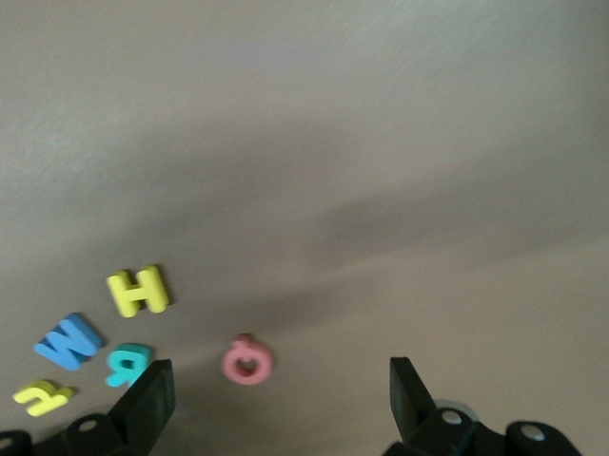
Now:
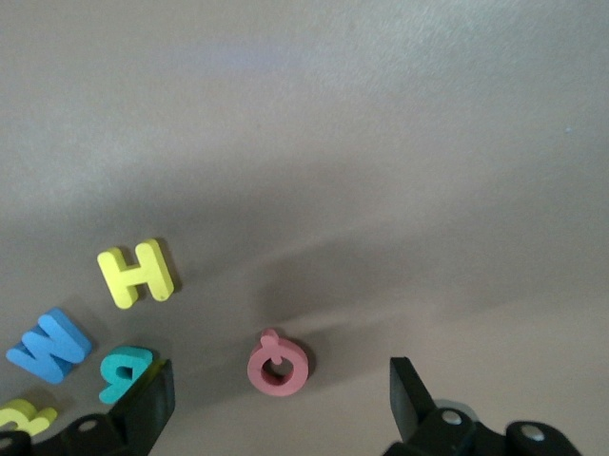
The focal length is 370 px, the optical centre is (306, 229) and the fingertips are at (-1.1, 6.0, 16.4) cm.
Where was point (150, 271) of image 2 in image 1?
[150, 290]
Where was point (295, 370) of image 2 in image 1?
[262, 365]
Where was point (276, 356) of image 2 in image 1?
[246, 355]
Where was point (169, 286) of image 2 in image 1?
[165, 301]
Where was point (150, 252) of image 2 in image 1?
[151, 277]
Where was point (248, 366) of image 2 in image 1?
[224, 363]
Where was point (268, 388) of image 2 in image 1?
[240, 379]
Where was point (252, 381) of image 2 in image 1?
[226, 375]
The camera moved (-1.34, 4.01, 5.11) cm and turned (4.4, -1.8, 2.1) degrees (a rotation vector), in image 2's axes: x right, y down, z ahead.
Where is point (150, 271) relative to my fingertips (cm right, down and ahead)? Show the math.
In image 1: (150, 290)
Lens distortion: small
Corrected for the turn = (150, 290) rotated by (-4.4, 1.8, -2.1) degrees = (164, 324)
Disparity in y = 324 − 271 = 53 px
Pixels from centre = 324 − 229 = 95 px
Depth = (focal length × move down − pixels from centre × move ahead) ÷ disparity = (370 × 4.01 − 95 × 5.11) ÷ 53 = (1483.7 − 485.45) ÷ 53 = 998.25 ÷ 53 = 18.8 cm
Right of the camera = (x − centre x) × depth ÷ focal length = (150 − 306) × 18.8 ÷ 370 = -7.9 cm
Down from the camera = (y − centre y) × depth ÷ focal length = (271 − 229) × 18.8 ÷ 370 = 2.1 cm
Offset = (right, down, depth) − fingertips = (-7.9, 2.1, 18.8) − (-1.1, 6.0, 16.4) = (-6.8, -3.9, 2.4) cm
Between the fingers? no
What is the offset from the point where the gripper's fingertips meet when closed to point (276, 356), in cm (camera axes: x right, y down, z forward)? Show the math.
In image 1: (246, 355)
Lens distortion: small
Corrected for the turn = (246, 355) rotated by (-4.4, 1.8, -2.1) degrees = (262, 389)
Disparity in y = 389 − 356 = 33 px
Pixels from centre = 389 − 229 = 160 px
Depth = (focal length × move down − pixels from centre × move ahead) ÷ disparity = (370 × 4.01 − 160 × 5.11) ÷ 33 = (1483.7 − 817.6) ÷ 33 = 666.1 ÷ 33 = 20.2 cm
Right of the camera = (x − centre x) × depth ÷ focal length = (276 − 306) × 20.2 ÷ 370 = -1.6 cm
Down from the camera = (y − centre y) × depth ÷ focal length = (356 − 229) × 20.2 ÷ 370 = 6.9 cm
Offset = (right, down, depth) − fingertips = (-1.6, 6.9, 20.2) − (-1.1, 6.0, 16.4) = (-0.5, 0.9, 3.8) cm
Between the fingers? no
